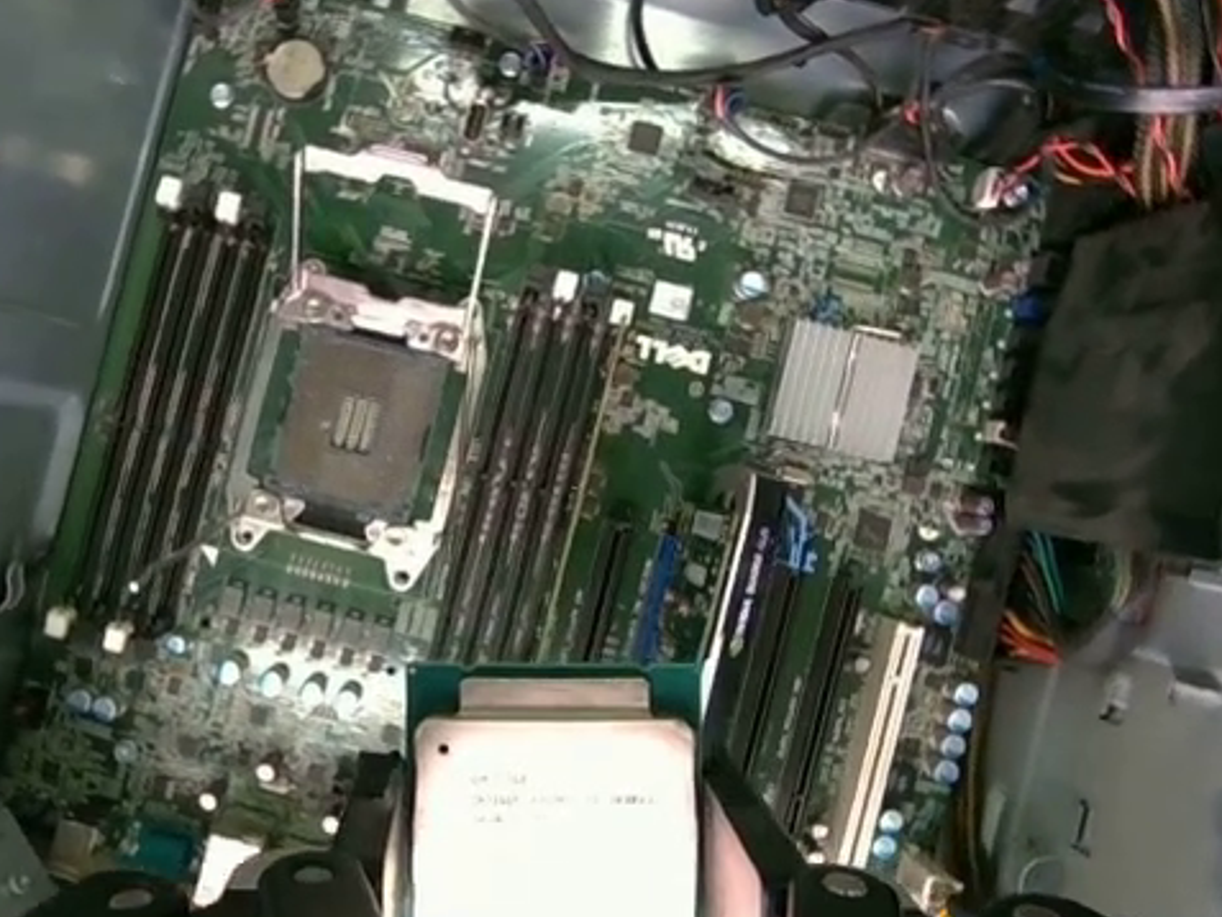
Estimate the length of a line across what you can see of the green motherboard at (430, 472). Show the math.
Real size ≈ 30.7 cm
Edges: (93, 405), (962, 579)
Apparent size = √((962 − 93)² + (579 − 405)²) = 886 px
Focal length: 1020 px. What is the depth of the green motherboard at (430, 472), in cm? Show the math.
Depth = focal length × real size / apparent size = 1020 × 30.7 / 886 = 35.3 cm
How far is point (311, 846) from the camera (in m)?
0.343
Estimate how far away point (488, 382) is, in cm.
34.9
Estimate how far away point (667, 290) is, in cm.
35.2
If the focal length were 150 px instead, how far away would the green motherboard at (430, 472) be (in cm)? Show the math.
Depth = focal length × real size / apparent size = 150 × 30.7 / 886 = 5.2 cm
